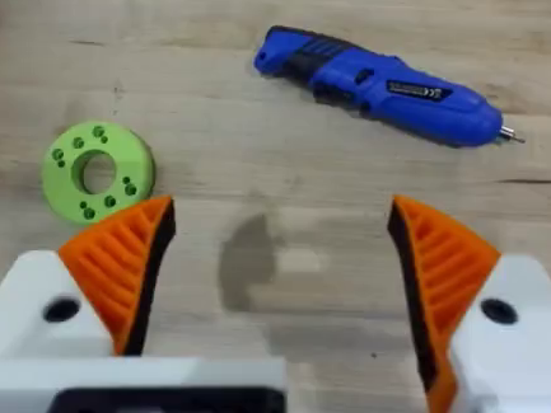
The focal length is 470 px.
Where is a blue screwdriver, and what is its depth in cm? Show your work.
Position in the image: (383, 83)
Edges: (262, 42), (514, 136)
Span in the image = √((514 − 262)² + (136 − 42)²) = 269 px
True span ≈ 22.9 cm
Depth = focal length × true span ÷ span in the image = 470 × 22.9 ÷ 269 = 40.0 cm
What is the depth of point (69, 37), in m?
0.422
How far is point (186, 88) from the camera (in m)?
0.414
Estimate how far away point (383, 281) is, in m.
0.387
